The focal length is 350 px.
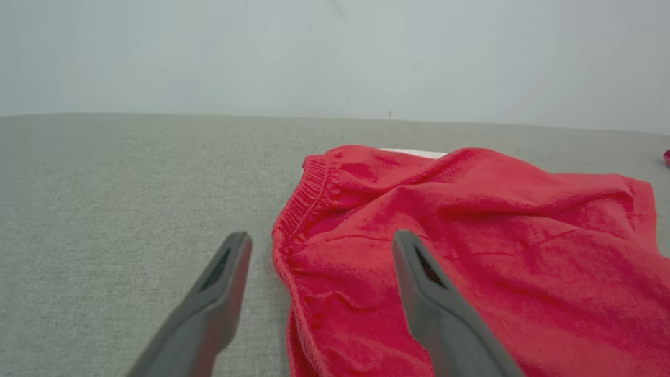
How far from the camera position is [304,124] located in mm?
380

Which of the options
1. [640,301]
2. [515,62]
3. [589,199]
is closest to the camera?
[640,301]

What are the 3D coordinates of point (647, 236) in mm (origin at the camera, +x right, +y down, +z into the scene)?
(215, 33, 249)

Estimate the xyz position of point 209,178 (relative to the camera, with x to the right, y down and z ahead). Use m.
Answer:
(-0.101, -0.008, 0.276)

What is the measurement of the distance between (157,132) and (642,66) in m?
0.890

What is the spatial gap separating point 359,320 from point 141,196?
0.180 meters

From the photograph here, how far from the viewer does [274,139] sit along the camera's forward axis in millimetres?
340

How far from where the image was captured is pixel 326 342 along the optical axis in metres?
0.168

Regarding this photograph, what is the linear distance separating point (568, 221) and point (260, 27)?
50.6 cm

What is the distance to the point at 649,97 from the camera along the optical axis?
2.474ft

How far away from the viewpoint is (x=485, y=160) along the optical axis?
271mm

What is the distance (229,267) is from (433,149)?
11.63 inches

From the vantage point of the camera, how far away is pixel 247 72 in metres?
0.597

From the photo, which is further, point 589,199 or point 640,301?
point 589,199

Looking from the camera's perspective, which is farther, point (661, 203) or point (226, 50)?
point (226, 50)

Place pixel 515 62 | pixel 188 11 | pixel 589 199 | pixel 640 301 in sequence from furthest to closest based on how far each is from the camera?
1. pixel 515 62
2. pixel 188 11
3. pixel 589 199
4. pixel 640 301

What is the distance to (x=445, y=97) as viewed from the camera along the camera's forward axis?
0.693m

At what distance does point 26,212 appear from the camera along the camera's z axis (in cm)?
22.6

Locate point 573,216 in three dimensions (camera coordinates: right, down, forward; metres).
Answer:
(0.159, 0.019, 0.244)

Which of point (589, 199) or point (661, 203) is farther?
point (661, 203)

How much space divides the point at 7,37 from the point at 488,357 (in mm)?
739

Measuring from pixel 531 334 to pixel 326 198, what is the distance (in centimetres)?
13.3

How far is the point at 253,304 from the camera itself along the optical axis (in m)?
0.189
